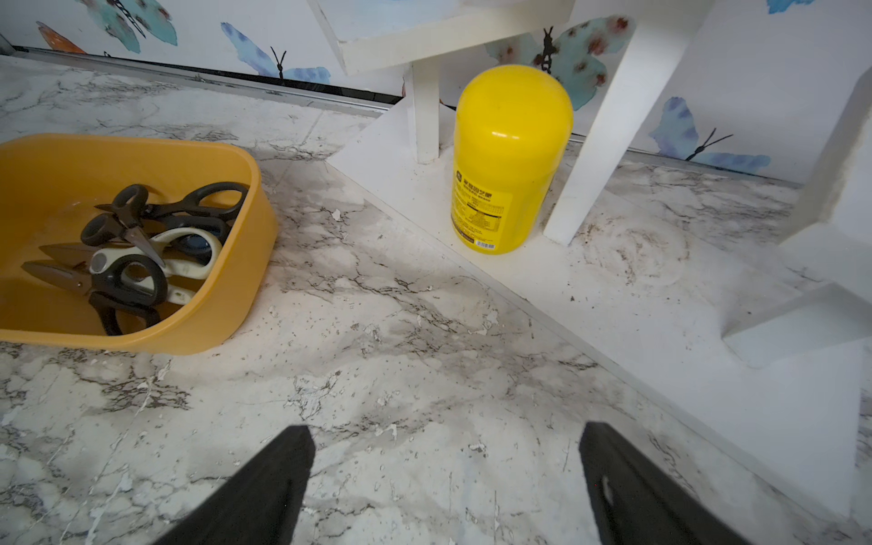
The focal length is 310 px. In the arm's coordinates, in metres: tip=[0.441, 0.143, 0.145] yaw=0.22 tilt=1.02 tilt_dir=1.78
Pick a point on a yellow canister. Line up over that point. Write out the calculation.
Yellow canister: pixel (512, 160)
Spot straight below the gripper: (434, 461)
Offset right in the picture ≈ 0.043 m
Offset up in the picture ≈ 0.140 m
Picture right, in the arm's axes = (cos(yaw), sin(yaw)) = (cos(0.22), sin(0.22)) = (0.976, 0.218)
Picture up, in the arm's axes = (-sin(yaw), cos(yaw)) = (-0.218, 0.976)
Move = offset right × picture right + offset up × picture up = 0.043 × (0.976, 0.218) + 0.140 × (-0.218, 0.976) = (0.011, 0.146) m
Target = tip + move = (0.441, 0.143) + (0.011, 0.146) = (0.452, 0.289) m
Length of the move = √(0.011² + 0.146²) = 0.146 m
Already lined up (within 0.02 m)? 0.146 ≥ 0.02, so no
